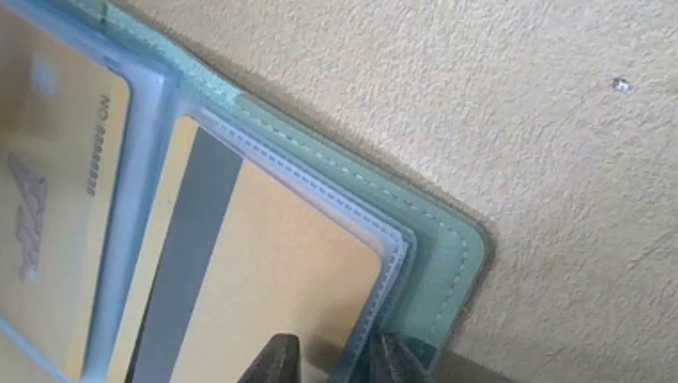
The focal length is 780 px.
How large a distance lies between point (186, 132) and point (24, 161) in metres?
0.056

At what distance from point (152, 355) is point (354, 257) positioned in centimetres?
6.6

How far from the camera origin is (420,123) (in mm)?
140

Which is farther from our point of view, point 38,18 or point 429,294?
point 38,18

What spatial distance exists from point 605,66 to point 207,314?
3.85 inches

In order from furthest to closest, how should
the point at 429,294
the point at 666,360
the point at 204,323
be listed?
1. the point at 204,323
2. the point at 429,294
3. the point at 666,360

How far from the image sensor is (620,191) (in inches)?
4.78

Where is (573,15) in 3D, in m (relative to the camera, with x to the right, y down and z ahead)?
(0.036, -0.027, 0.121)

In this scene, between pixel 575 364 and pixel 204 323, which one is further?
pixel 204 323

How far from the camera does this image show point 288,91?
0.155 metres

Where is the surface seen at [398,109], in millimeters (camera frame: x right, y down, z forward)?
(11, -14, 142)

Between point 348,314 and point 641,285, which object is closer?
point 641,285

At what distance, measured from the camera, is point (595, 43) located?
0.393 ft

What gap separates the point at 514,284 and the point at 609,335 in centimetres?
1.8

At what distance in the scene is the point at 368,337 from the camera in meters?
0.148

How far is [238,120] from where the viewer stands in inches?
6.32

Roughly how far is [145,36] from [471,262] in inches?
3.45

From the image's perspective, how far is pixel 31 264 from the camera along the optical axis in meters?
0.206

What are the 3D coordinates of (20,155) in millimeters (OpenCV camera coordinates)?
(-81, -9, 199)

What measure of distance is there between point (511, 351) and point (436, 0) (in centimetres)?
6.3

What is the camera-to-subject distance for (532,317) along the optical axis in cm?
13.4

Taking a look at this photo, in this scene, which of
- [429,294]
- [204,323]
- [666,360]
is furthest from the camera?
[204,323]

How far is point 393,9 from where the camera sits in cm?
13.8
